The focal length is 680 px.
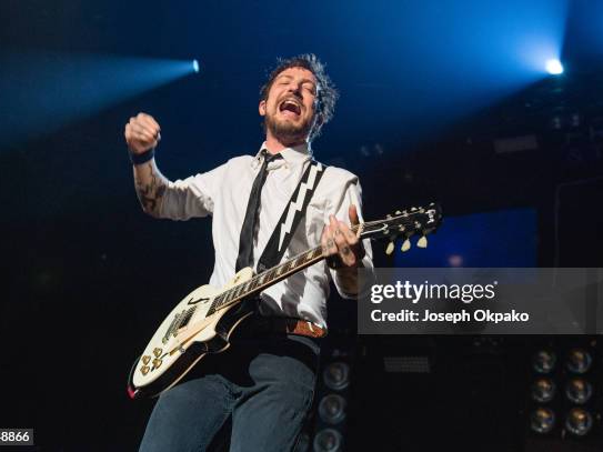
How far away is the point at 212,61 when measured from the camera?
5768 mm

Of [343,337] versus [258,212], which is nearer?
[258,212]

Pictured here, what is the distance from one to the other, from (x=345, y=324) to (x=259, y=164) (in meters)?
3.20

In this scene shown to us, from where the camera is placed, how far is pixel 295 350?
7.63 ft

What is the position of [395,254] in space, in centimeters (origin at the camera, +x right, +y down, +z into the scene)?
(84, 26, 604)

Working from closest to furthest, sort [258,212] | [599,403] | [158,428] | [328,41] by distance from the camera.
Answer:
1. [158,428]
2. [258,212]
3. [599,403]
4. [328,41]

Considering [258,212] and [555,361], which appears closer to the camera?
[258,212]

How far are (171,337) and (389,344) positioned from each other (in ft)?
8.93

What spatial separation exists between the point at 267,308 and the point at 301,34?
364 centimetres

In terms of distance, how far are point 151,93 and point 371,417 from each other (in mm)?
3231

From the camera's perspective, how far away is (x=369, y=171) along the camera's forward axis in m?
6.31

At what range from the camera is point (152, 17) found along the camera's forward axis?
18.0 feet

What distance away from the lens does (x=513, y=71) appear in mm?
5611

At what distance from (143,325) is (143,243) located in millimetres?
747

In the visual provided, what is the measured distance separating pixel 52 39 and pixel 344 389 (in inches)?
146

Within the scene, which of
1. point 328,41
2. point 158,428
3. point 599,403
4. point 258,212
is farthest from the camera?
point 328,41

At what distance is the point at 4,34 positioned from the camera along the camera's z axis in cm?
560

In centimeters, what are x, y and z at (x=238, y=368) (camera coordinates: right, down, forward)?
(-22, 49, 233)

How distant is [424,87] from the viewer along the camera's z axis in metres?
5.80

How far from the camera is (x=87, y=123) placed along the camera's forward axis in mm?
5943

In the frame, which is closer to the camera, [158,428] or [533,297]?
[158,428]

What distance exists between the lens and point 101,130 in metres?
5.98

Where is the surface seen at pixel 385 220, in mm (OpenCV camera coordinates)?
(296, -19, 2381)
